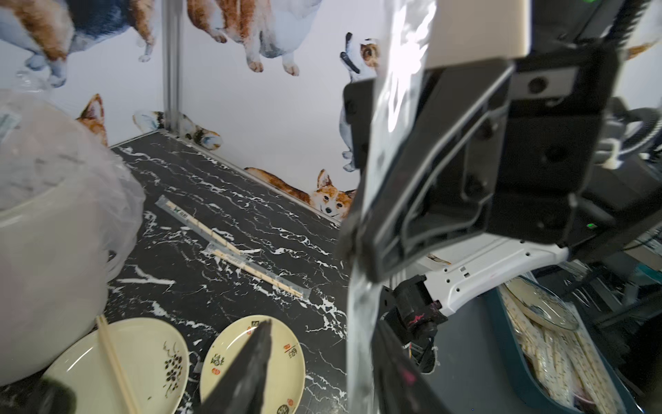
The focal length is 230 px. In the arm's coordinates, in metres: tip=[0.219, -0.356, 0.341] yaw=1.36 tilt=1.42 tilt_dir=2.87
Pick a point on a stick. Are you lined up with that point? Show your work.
Stick: pixel (217, 252)
Spot straight below the gripper: (324, 333)
Error right in the image ≈ -0.104 m
Error up in the image ≈ 0.271 m
Image right, in the arm's axes = (cos(yaw), sin(yaw)) = (cos(1.36), sin(1.36)) = (0.209, 0.978)
Image up, in the arm's axes = (-sin(yaw), cos(yaw)) = (-0.978, 0.209)
Move = error right × image right + error up × image up = -0.104 × (0.209, 0.978) + 0.271 × (-0.978, 0.209) = (-0.287, -0.045) m
Goal = tip + move = (0.219, -0.356) + (-0.287, -0.045) = (-0.068, -0.401) m
Length of the move = √((-0.287)² + (-0.045)²) = 0.291 m
Lined up (within 0.02 m)? 0.291 ≥ 0.02, so no
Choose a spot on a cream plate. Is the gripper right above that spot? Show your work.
Cream plate: pixel (150, 345)
Spot straight below the gripper: (324, 333)
Error right in the image ≈ -0.133 m
Error up in the image ≈ 0.101 m (measured parallel to the ground, though from here the point appears below the landing spot)
Image right, in the arm's axes = (cos(yaw), sin(yaw)) = (cos(1.36), sin(1.36)) = (0.209, 0.978)
Image up, in the arm's axes = (-sin(yaw), cos(yaw)) = (-0.978, 0.209)
Move = error right × image right + error up × image up = -0.133 × (0.209, 0.978) + 0.101 × (-0.978, 0.209) = (-0.127, -0.109) m
Goal = tip + move = (0.219, -0.356) + (-0.127, -0.109) = (0.092, -0.465) m
Length of the move = √((-0.127)² + (-0.109)²) = 0.167 m
Lined up (within 0.02 m)? 0.167 ≥ 0.02, so no
